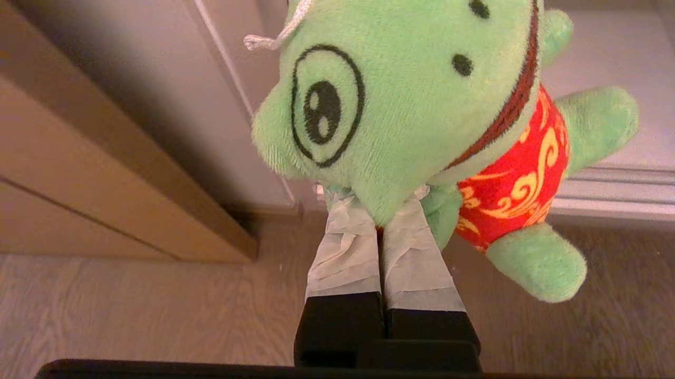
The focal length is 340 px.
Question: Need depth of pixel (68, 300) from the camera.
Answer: 69 cm.

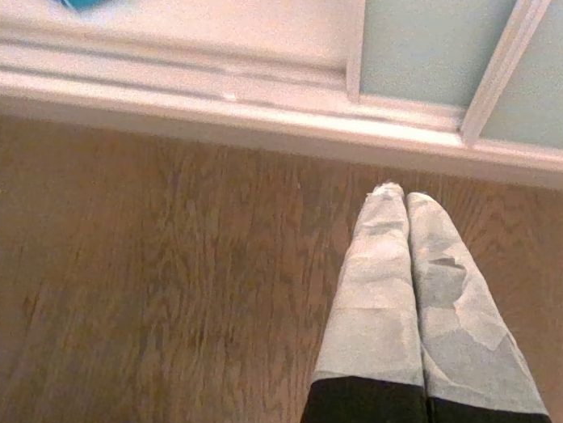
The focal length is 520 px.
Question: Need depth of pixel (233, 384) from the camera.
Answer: 63 cm.

